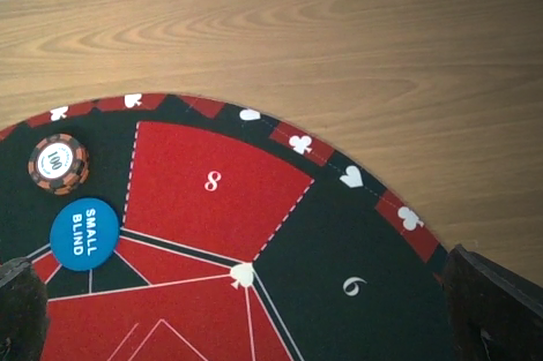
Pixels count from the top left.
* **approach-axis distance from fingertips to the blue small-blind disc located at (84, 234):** 168mm.
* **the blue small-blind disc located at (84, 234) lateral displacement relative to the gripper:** 106mm left.
